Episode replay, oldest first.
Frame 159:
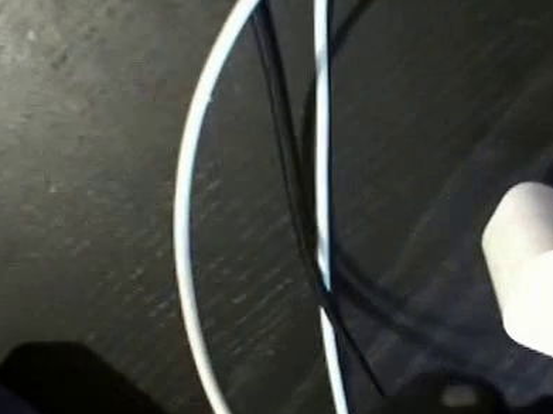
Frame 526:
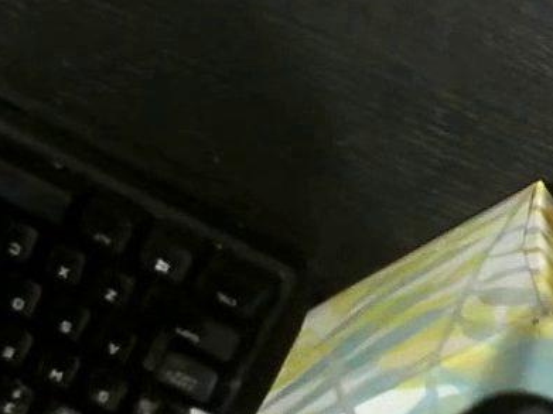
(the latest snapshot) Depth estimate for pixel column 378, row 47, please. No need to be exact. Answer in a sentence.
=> Pixel column 378, row 47 appears at a camera distance of 400 mm.
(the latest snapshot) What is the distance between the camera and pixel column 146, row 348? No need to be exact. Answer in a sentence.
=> The image puts pixel column 146, row 348 at a depth of 418 mm.
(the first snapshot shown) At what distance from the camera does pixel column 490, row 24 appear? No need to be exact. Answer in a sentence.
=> By my estimate, pixel column 490, row 24 is 295 mm from the camera.
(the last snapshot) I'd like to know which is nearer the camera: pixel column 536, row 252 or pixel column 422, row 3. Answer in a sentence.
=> Comparing how far pixel column 536, row 252 and pixel column 422, row 3 are from the camera, the nearer is pixel column 536, row 252.
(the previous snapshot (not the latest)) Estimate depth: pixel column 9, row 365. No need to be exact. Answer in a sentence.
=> Pixel column 9, row 365 is at a depth of 338 mm.
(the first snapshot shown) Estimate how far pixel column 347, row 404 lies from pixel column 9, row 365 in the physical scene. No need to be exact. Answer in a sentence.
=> The vector from pixel column 9, row 365 to pixel column 347, row 404 has a length of 101 mm.
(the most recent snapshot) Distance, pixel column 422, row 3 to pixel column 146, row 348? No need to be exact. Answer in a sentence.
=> Going straight from pixel column 422, row 3 to pixel column 146, row 348 covers 168 mm.
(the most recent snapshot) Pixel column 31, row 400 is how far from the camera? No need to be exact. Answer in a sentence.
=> The depth of pixel column 31, row 400 is 427 mm.
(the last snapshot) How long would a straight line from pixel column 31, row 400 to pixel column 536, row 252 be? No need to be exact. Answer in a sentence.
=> A straight line from pixel column 31, row 400 to pixel column 536, row 252 would be 210 mm long.
